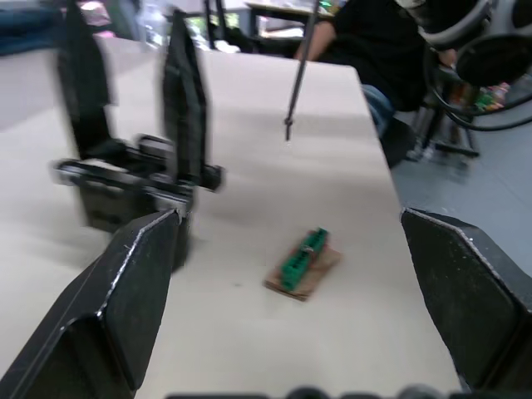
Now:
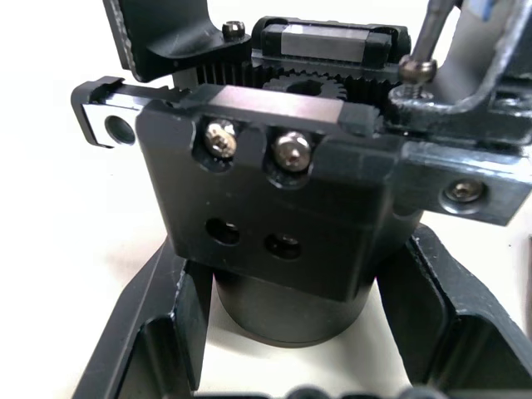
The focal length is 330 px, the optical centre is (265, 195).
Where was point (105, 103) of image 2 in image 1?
[66, 170]
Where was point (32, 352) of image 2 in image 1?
[19, 275]
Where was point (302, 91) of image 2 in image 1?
[141, 170]
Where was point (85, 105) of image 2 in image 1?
[54, 169]
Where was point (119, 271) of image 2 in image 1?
[66, 246]
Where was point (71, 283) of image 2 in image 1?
[41, 250]
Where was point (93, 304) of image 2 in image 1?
[51, 258]
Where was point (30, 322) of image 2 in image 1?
[19, 264]
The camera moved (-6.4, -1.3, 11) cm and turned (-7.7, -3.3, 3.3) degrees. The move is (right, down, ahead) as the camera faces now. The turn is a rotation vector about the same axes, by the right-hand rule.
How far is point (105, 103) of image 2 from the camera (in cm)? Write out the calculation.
In image 1: (66, 170)
Lens distortion: small
Without the rotation = (66, 170) rotated by (7.7, 3.3, -3.3) degrees = (86, 137)
Disparity in y = 137 − 103 = 34 px
Pixels from centre = 137 − 195 = -58 px
Depth = (focal length × move down − pixels from centre × move ahead) ÷ disparity = (330 × (-1.3) − (-58) × 11) ÷ 34 = (-429 − (-638)) ÷ 34 = 209 ÷ 34 = 6.1 cm
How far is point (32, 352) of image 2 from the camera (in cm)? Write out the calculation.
In image 1: (19, 275)
Lens distortion: small
Without the rotation = (19, 275) rotated by (7.7, 3.3, -3.3) degrees = (56, 240)
Disparity in y = 240 − 352 = -112 px
Pixels from centre = 240 − 195 = 45 px
Depth = (focal length × move down − pixels from centre × move ahead) ÷ disparity = (330 × (-1.3) − 45 × 11) ÷ (-112) = (-429 − 495) ÷ (-112) = -924 ÷ (-112) = 8.2 cm
